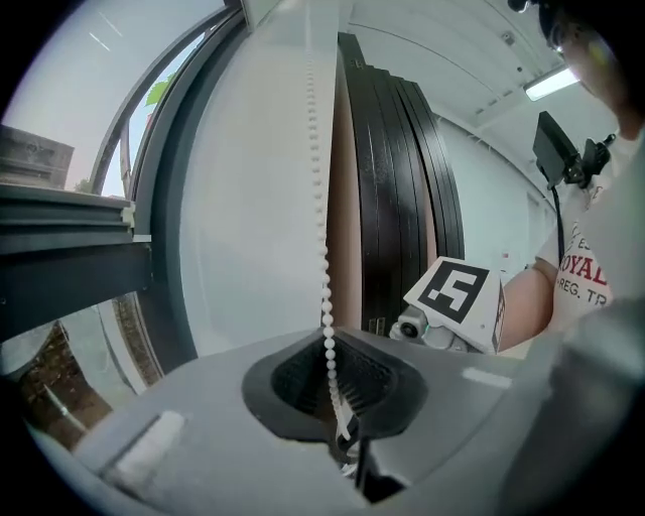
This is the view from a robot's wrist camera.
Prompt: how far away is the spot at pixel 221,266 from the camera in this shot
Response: 8.5 inches.

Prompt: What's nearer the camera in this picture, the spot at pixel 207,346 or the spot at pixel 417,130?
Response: The spot at pixel 207,346.

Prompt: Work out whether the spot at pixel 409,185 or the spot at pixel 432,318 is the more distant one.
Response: The spot at pixel 409,185.

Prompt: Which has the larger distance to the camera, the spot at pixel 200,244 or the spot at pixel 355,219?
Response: The spot at pixel 355,219.

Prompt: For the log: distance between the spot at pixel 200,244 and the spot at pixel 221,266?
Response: 2.1 inches.

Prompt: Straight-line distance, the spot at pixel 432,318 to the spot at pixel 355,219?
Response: 8.9 inches.

